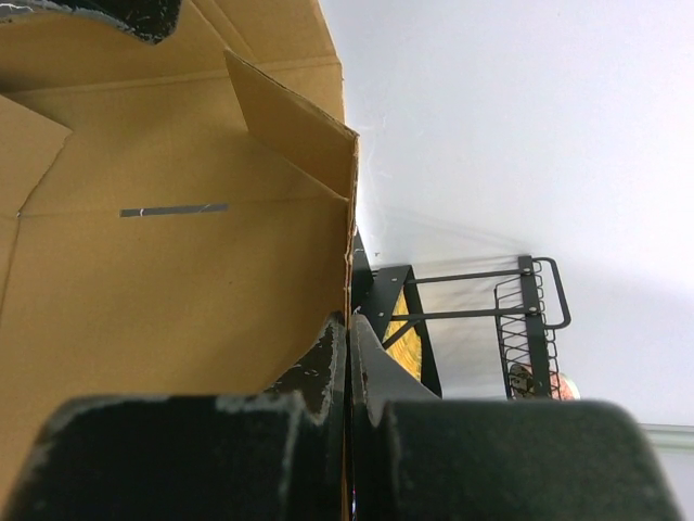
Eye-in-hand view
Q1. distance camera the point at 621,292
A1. 58.5 cm

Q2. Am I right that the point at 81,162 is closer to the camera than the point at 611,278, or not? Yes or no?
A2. Yes

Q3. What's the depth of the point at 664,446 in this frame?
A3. 64.0 cm

